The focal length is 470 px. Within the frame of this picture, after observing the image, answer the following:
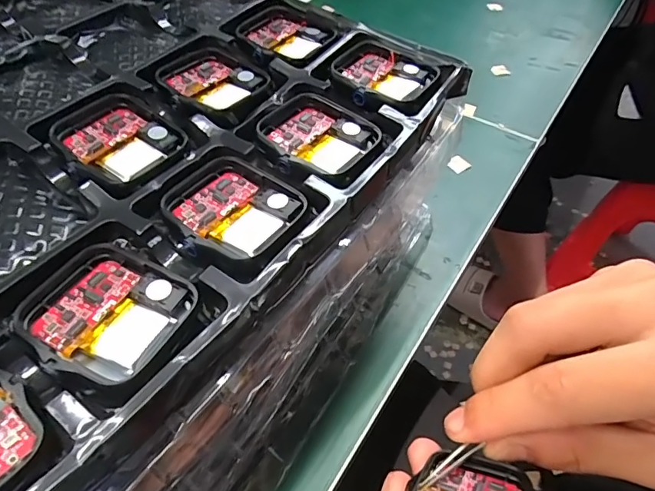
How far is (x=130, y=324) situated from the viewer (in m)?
0.134

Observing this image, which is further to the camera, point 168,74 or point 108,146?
point 168,74

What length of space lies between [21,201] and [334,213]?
0.108m

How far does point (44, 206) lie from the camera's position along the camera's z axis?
16.2 cm

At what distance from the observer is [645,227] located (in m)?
1.239

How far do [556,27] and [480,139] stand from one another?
0.239m

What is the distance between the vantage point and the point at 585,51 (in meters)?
0.468

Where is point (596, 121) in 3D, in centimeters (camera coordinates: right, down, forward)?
(45.6, -21.2, 79.4)

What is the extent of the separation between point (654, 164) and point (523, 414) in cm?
80.4

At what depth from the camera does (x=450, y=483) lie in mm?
169

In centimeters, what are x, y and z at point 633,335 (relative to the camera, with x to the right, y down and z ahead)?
(10.2, 3.0, 15.6)

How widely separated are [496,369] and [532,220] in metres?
0.917

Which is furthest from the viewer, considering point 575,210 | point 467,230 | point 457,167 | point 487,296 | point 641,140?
point 575,210

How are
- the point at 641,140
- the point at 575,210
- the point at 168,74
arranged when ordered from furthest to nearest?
the point at 575,210
the point at 641,140
the point at 168,74

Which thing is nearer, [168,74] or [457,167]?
[168,74]

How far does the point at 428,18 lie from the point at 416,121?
394 mm

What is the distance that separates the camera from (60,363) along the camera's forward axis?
0.120m

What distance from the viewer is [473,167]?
1.163ft

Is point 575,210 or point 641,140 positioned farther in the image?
point 575,210

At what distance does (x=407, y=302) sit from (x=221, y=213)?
0.154 meters

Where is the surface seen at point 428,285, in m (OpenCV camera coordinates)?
(0.062, 0.024, 0.285)

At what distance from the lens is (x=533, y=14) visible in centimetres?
51.9

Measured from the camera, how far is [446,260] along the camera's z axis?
11.69 inches
